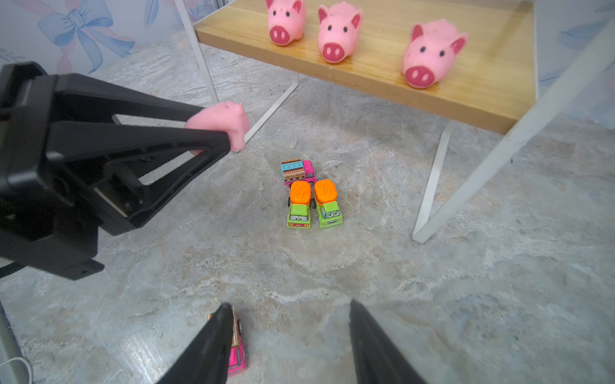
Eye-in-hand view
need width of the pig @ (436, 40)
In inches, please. I'd say 1.2 in.
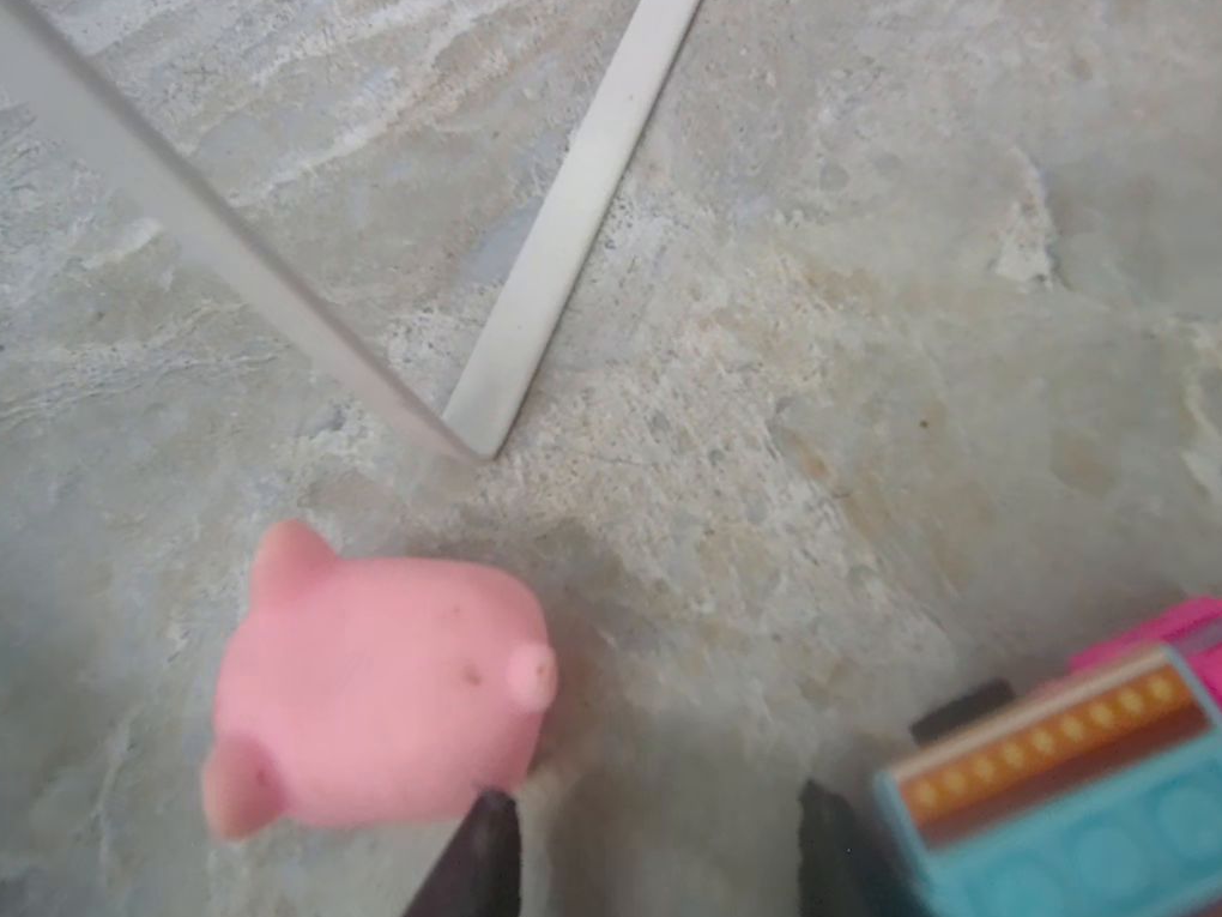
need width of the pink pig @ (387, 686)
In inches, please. I'd say 1.5 in.
